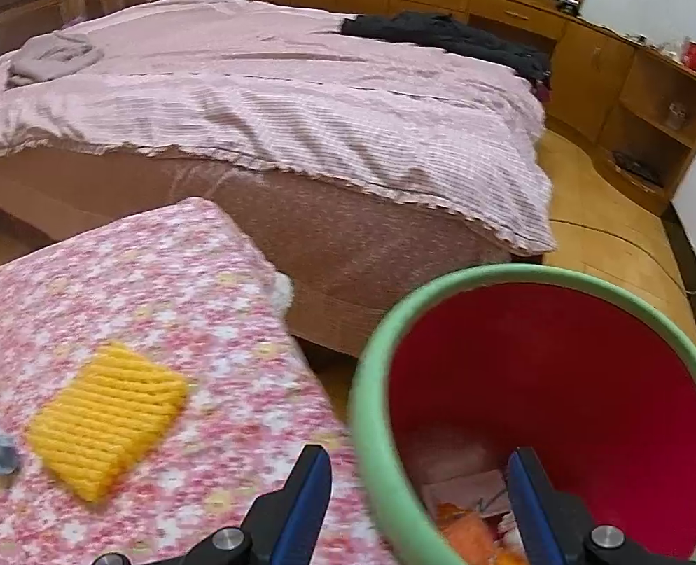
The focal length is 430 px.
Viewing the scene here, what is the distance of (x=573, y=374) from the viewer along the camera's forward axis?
0.31 meters

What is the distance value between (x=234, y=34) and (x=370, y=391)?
1.55m

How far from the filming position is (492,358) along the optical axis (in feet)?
1.06

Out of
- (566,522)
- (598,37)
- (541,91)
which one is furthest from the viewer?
(598,37)

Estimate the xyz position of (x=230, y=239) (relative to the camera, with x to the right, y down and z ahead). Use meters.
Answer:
(-0.092, -0.034, 0.326)

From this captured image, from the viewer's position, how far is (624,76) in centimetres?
192.6

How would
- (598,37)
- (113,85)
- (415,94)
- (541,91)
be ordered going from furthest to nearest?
(598,37) → (541,91) → (113,85) → (415,94)

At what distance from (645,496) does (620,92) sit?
2554mm

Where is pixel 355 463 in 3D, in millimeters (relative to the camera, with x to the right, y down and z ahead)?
(2, 81, 182)

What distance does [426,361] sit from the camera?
28.5 cm

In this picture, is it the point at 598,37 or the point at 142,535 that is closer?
the point at 142,535

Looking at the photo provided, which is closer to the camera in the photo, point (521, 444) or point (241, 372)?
point (241, 372)

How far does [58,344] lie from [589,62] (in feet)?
9.15

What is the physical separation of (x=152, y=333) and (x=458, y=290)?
0.637ft

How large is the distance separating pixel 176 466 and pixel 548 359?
28.3 cm

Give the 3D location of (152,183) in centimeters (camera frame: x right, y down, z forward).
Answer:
(-36.0, -18.7, 71.9)

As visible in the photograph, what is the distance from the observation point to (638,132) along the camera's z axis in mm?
1908

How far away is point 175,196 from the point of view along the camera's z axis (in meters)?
0.71

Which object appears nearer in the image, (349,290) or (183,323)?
(183,323)

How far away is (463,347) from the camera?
0.30 m

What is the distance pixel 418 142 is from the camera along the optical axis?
0.62 m

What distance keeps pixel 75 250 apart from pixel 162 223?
7.8 centimetres

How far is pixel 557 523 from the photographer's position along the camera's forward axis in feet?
0.23
